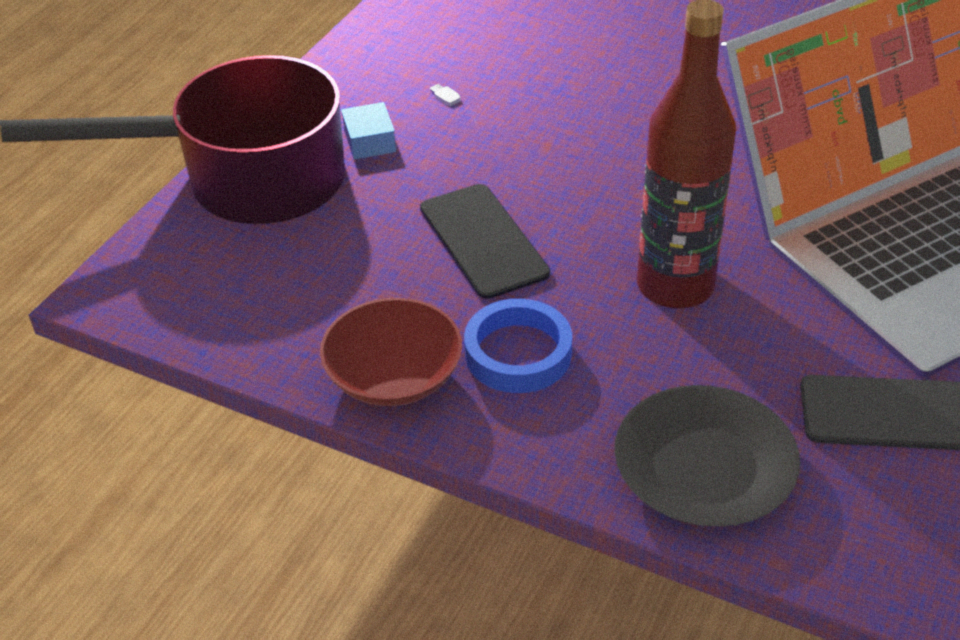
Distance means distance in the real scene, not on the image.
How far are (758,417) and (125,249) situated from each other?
65.1 cm

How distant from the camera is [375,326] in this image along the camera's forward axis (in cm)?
122.7

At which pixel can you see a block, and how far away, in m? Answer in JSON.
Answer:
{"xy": [368, 130], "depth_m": 1.431}

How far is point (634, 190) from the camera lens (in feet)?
4.565

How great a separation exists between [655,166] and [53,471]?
1332 millimetres

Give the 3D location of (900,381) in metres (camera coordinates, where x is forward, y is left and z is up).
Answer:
(1.175, -0.373, -0.055)

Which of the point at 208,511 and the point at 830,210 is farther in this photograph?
the point at 208,511

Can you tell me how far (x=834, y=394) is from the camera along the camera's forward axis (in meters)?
1.166

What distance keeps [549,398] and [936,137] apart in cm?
53.1

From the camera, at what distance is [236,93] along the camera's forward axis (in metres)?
1.439

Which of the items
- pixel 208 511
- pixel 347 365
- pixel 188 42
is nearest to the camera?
pixel 347 365

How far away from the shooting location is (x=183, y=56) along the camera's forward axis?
9.834 feet

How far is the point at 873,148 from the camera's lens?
1350 mm

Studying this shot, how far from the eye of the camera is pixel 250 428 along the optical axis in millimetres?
2185

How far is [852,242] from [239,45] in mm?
2026

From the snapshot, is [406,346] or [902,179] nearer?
[406,346]

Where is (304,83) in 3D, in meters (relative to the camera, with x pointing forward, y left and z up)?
(1.427, 0.189, 0.255)

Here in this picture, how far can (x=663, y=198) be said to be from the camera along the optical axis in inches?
46.41
